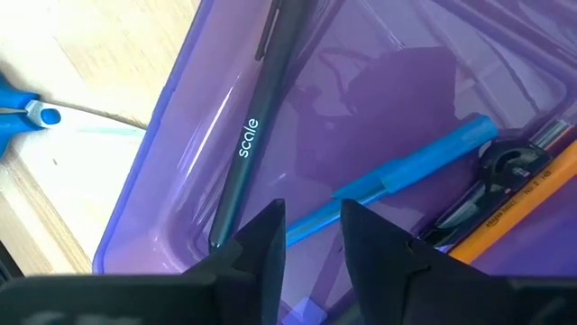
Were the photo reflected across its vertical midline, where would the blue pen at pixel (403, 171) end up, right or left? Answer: left
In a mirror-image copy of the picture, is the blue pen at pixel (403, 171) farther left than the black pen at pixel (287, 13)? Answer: yes
